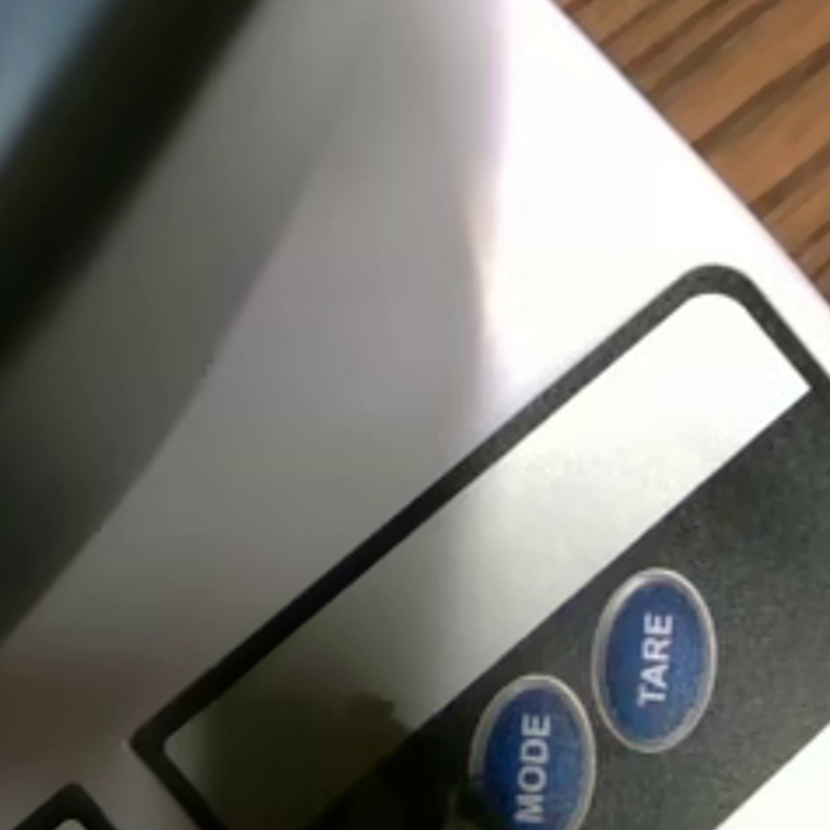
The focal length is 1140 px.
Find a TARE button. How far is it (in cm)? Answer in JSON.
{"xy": [656, 628], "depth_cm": 10.1}
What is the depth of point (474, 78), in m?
0.106
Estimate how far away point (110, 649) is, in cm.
9.7
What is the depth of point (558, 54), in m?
0.107
